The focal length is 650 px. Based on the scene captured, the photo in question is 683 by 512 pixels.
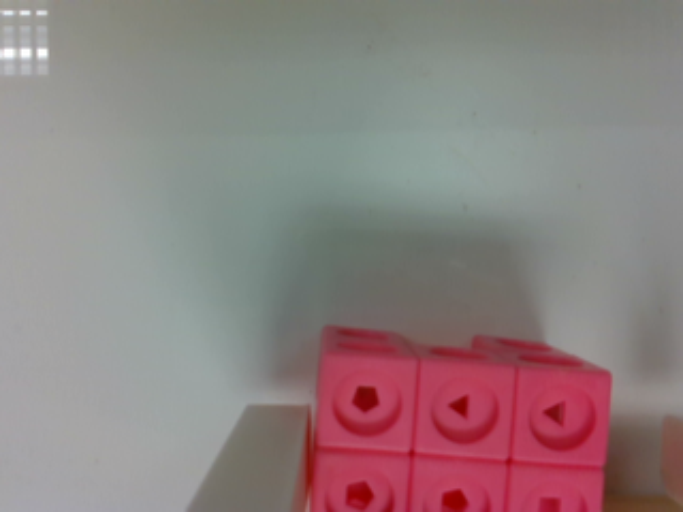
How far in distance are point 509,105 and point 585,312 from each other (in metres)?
0.056

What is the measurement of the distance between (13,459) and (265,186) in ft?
0.301

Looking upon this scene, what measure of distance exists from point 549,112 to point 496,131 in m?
0.014

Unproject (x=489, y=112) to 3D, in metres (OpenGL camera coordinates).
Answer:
(0.037, 0.036, -0.165)

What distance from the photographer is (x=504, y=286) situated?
0.166m

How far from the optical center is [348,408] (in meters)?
0.129

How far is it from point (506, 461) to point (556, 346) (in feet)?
0.152

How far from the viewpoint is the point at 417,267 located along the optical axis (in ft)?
0.543

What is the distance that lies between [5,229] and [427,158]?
0.105 metres

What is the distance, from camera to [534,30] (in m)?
0.165

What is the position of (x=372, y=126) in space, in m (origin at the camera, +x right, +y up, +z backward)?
(0.007, 0.032, -0.164)

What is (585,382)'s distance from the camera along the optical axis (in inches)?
5.15

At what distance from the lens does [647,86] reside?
16.6cm

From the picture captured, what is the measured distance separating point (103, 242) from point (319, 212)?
0.176 feet

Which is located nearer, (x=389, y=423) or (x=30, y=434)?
(x=389, y=423)

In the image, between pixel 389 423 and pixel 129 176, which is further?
pixel 129 176

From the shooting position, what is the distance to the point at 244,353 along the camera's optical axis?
0.164 metres

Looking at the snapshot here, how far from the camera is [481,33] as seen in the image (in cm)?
16.4

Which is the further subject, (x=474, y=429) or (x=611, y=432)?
(x=611, y=432)

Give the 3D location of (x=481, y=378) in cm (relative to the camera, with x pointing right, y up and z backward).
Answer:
(2.7, -2.5, -13.0)

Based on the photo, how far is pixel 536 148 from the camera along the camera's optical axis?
16.6 centimetres
